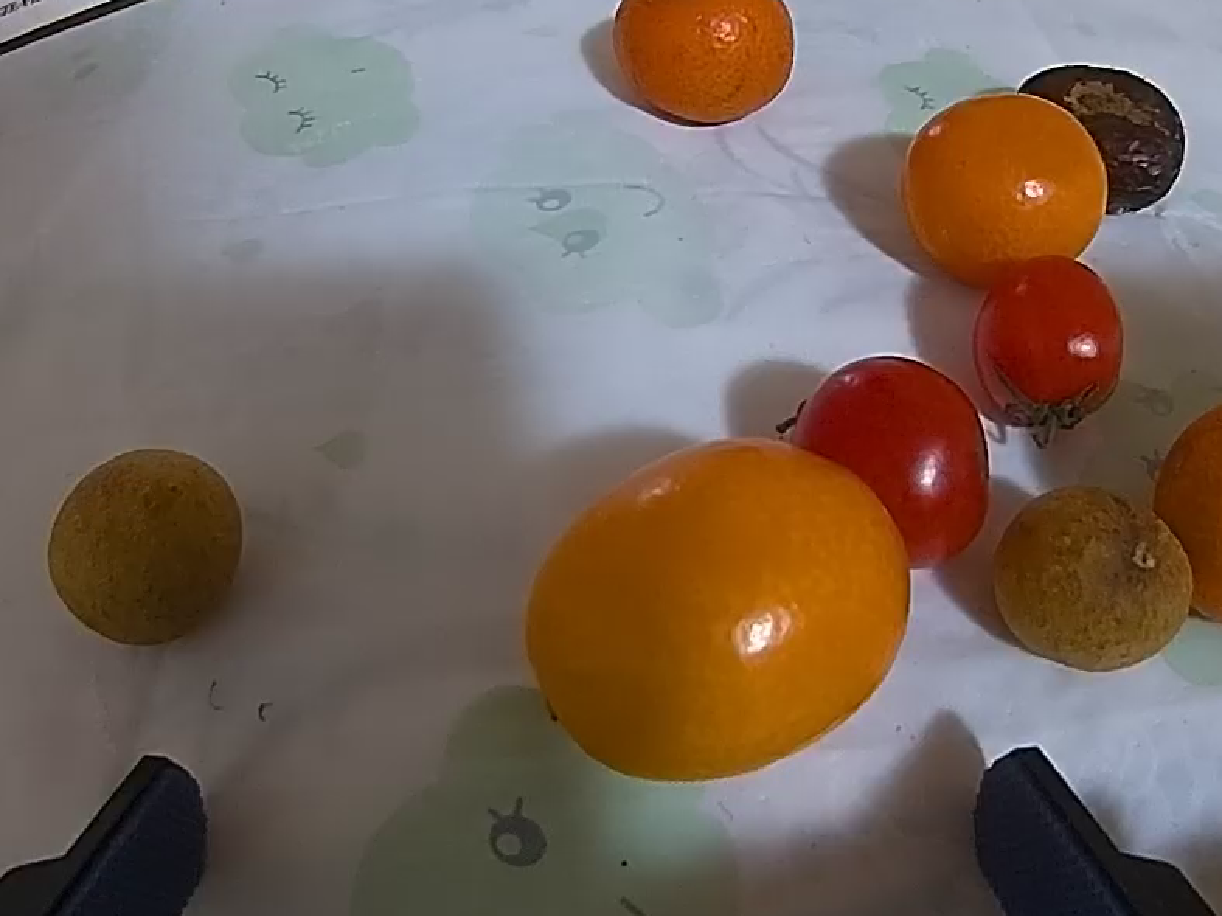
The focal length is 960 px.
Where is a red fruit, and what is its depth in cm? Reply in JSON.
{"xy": [893, 424], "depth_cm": 11.8}
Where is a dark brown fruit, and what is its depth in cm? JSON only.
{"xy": [1126, 115], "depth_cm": 17.1}
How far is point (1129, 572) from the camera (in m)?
0.108
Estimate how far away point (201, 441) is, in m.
0.150
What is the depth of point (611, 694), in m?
0.096
